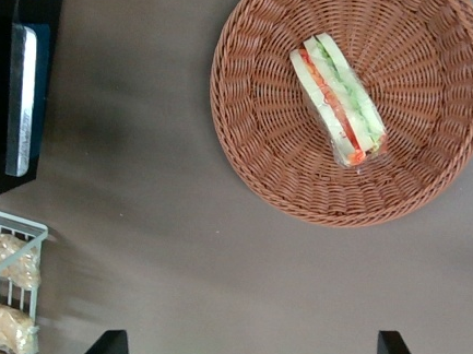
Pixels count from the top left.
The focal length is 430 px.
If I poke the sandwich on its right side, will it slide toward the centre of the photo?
yes
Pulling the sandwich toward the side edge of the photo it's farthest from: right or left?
left
